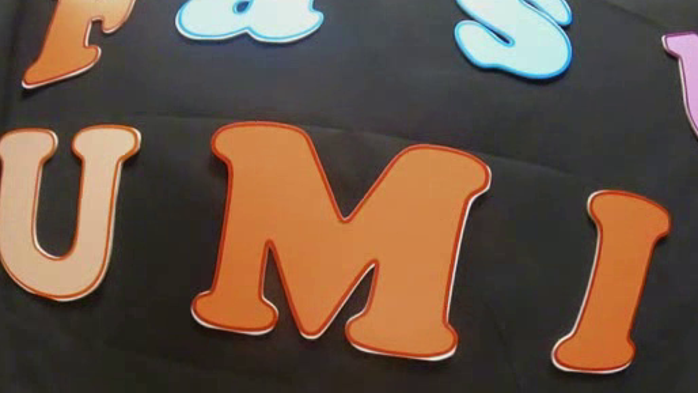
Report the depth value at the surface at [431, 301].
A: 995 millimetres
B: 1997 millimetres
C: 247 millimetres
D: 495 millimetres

D

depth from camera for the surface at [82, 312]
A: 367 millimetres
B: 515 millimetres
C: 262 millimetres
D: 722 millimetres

B

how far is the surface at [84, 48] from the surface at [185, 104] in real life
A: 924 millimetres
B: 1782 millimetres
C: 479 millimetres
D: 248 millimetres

D

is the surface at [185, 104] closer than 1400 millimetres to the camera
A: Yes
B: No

A

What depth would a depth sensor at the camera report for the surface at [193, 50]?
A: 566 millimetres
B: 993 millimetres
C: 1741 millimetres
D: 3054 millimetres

A

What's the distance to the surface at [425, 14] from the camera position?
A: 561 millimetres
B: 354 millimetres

A

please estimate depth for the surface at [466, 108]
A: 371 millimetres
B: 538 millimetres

B

